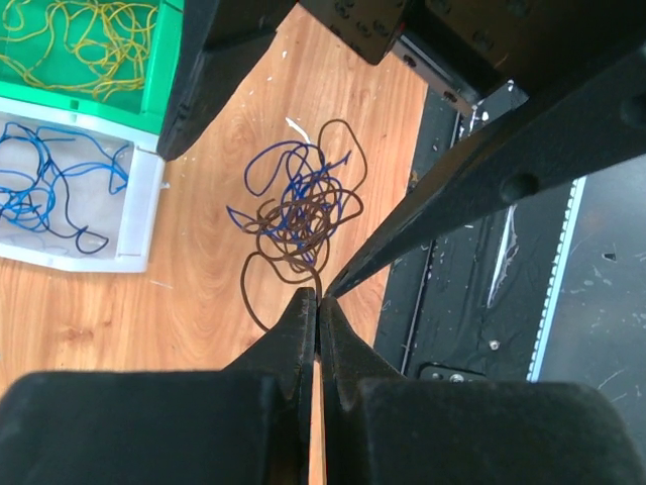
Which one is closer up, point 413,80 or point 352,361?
Point 352,361 is closer.
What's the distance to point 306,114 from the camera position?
Roughly 409 mm.
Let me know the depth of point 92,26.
I'd estimate 391 mm.
